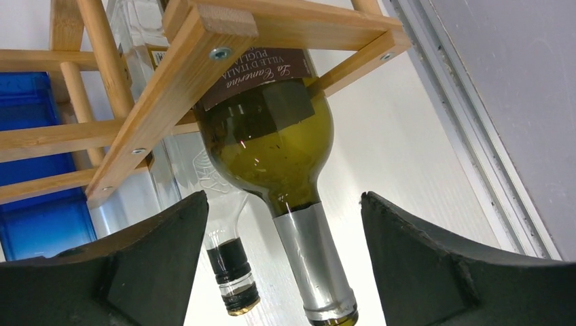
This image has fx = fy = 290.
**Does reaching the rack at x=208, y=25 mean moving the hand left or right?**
Left

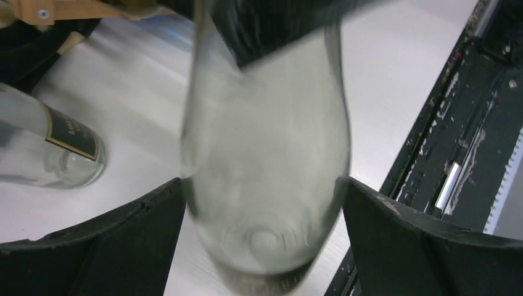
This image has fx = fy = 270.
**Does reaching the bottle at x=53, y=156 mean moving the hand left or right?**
Left

